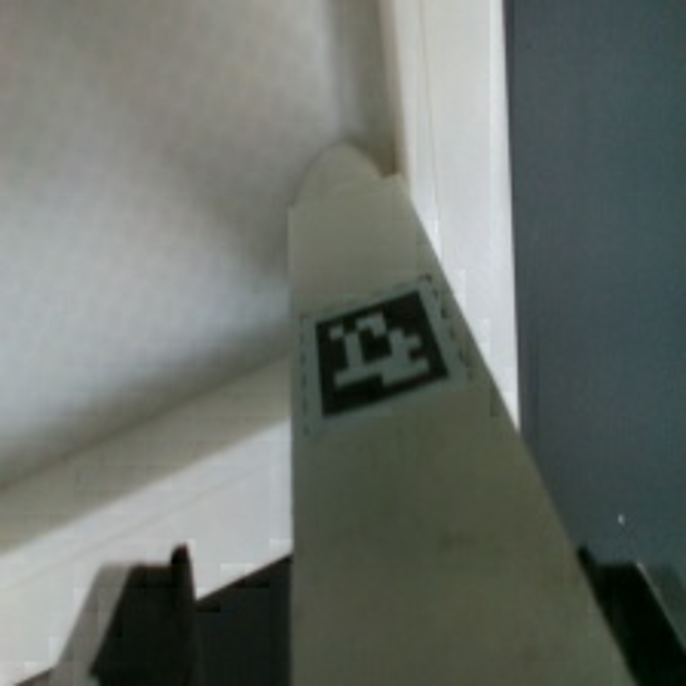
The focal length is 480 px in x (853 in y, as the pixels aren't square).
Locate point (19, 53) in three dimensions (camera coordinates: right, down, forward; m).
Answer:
(-0.092, -0.045, 0.136)

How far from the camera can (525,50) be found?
15.6 centimetres

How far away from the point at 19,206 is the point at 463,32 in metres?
0.132

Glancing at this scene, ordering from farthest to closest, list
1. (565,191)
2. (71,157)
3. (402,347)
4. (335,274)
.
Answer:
(565,191)
(71,157)
(335,274)
(402,347)

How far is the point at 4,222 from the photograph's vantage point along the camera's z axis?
0.146 meters

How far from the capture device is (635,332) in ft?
0.615

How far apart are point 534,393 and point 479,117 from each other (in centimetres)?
8.2

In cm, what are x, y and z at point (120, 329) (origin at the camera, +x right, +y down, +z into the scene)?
(-7.4, -0.2, 15.8)

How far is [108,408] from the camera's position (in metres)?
0.164

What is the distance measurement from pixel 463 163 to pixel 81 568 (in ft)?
0.436

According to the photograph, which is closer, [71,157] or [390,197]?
[390,197]

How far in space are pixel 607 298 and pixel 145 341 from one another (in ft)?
0.545

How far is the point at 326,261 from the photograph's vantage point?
0.358 feet

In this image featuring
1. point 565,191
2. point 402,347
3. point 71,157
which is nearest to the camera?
point 402,347

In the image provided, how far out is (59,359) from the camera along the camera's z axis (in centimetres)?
15.8

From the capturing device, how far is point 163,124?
0.145m

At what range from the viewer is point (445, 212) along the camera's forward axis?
0.443ft

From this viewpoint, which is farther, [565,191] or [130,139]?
[565,191]

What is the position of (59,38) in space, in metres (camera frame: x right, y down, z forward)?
(-0.081, -0.047, 0.136)

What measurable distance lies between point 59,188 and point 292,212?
7.4 cm

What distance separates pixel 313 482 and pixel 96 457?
122 millimetres

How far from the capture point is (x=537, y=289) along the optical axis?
0.177 meters

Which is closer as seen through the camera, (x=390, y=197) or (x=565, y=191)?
(x=390, y=197)
